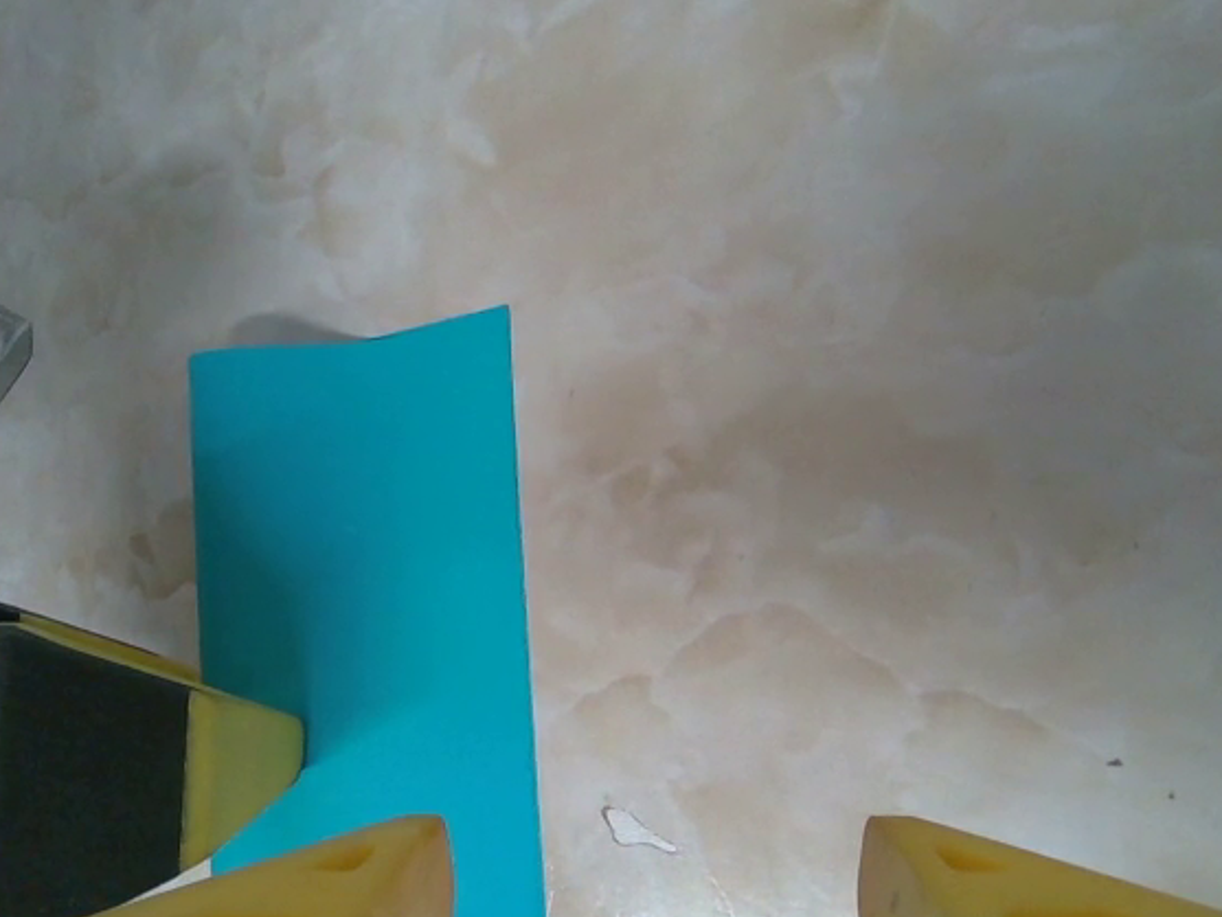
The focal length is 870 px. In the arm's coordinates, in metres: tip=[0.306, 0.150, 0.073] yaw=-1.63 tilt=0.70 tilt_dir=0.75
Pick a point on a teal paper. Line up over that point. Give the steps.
Teal paper: pixel (360, 569)
Where the gripper would land: (848, 742)
Offset right in the picture ≈ -0.119 m
Offset up in the picture ≈ 0.028 m
Picture right, in the arm's axes = (cos(yaw), sin(yaw)) = (cos(-1.63), sin(-1.63)) = (-0.059, -0.998)
Picture up, in the arm's axes = (-sin(yaw), cos(yaw)) = (0.998, -0.059)
Move = offset right * picture right + offset up * picture up = -0.119 * (-0.059, -0.998) + 0.028 * (0.998, -0.059) = (0.035, 0.117) m
Goal = tip + move = (0.306, 0.150) + (0.035, 0.117) = (0.341, 0.267) m
Length of the move = sqrt(0.035^2 + 0.117^2) = 0.122 m
Lined up before the move (within 0.02 m)? 0.122 >= 0.02, so no
